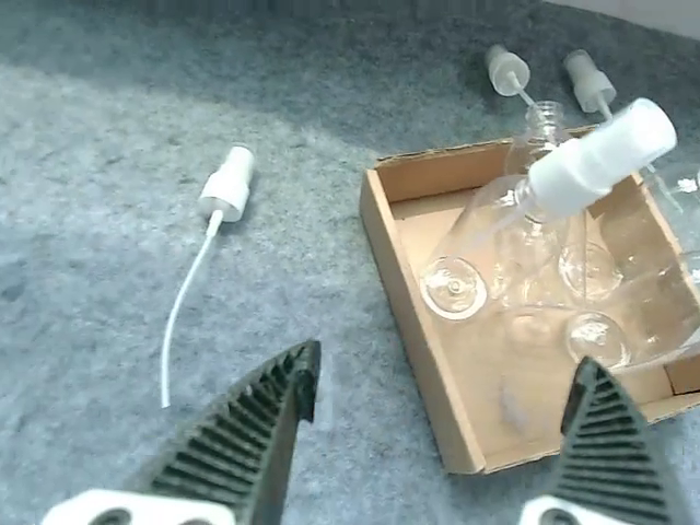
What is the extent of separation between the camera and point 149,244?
0.26 metres

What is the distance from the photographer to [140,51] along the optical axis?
0.31 m

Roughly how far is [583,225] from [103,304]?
0.910 ft

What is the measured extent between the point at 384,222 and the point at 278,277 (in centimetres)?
6.6

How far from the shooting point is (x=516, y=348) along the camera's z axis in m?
0.27

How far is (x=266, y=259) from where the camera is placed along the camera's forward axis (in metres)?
0.27

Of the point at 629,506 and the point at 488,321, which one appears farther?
the point at 488,321

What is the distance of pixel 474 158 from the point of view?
0.907ft

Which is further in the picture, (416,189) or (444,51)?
(444,51)

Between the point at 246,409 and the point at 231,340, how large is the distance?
0.15 metres

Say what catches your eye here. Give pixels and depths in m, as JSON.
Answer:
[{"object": "cardboard box", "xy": [406, 295], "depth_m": 0.237}]

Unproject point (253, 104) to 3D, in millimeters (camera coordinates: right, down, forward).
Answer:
(-68, -99, 307)

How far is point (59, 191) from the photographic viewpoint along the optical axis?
265 mm

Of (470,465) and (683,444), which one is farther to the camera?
(683,444)

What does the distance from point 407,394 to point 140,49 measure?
26.4 centimetres

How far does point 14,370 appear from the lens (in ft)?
0.75

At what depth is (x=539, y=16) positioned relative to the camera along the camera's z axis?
1.259 ft

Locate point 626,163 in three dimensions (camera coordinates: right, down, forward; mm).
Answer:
(81, -31, 152)
